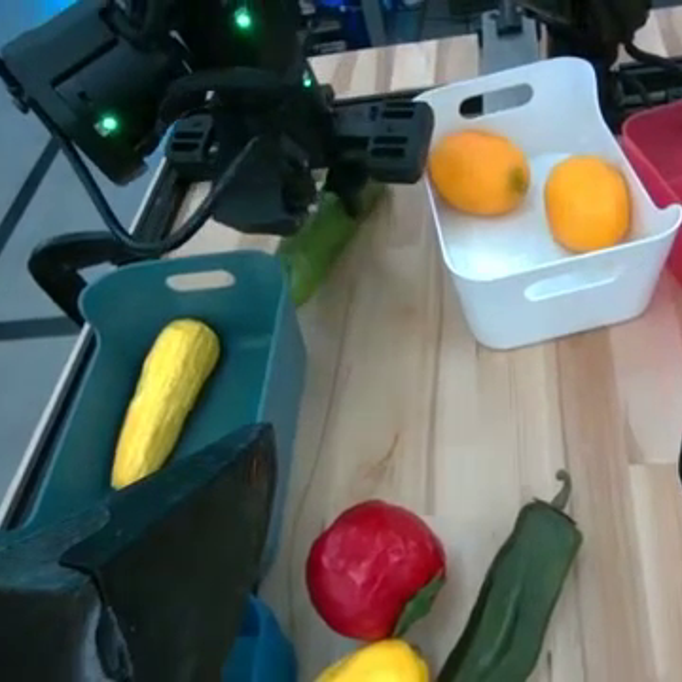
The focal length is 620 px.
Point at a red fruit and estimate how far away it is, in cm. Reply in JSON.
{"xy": [376, 559], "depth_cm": 28.3}
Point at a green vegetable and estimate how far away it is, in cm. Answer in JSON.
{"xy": [495, 656], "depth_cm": 28.2}
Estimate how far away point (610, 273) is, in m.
0.358
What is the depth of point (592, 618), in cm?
30.7
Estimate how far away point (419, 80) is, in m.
0.612
